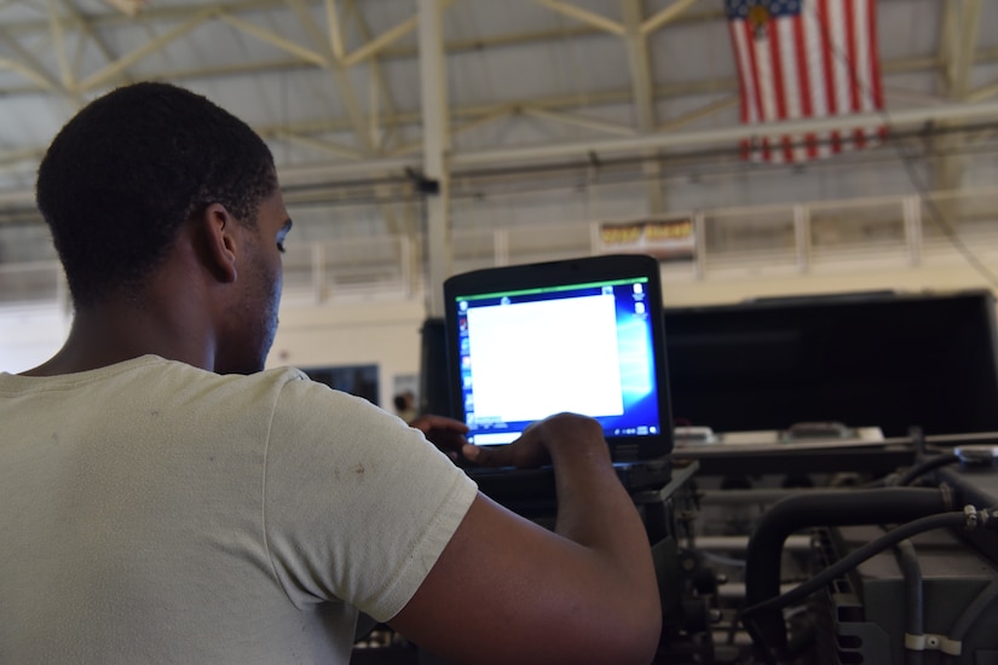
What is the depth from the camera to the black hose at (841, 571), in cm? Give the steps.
Opposite edges: (746, 627), (961, 511)
Physical size across the view ≈ 27.6 cm
Apparent size = √((961 − 746)² + (627 − 511)²) = 244 px
Focal length ≈ 800 px
Depth = focal length × physical size / apparent size = 800 × 27.6 / 244 = 90.5 cm
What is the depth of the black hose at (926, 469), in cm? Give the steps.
Opposite edges: (895, 484), (956, 455)
Physical size across the view ≈ 10.8 cm
Apparent size = √((956 − 895)² + (484 − 455)²) = 68 px
Depth = focal length × physical size / apparent size = 800 × 10.8 / 68 = 127.1 cm
